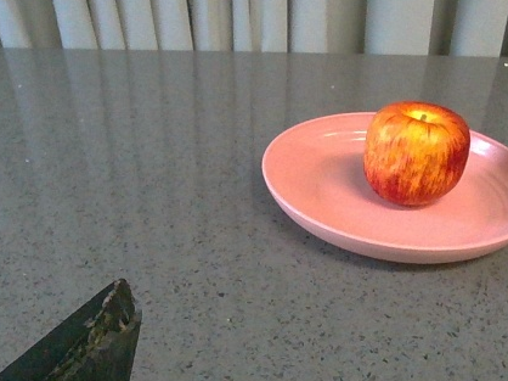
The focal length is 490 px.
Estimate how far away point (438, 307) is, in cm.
26.1
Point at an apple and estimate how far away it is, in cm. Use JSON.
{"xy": [416, 146], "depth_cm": 30.0}
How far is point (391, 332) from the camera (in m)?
0.245
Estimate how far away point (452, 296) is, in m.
0.269
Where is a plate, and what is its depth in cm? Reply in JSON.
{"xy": [311, 164], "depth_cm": 38.2}
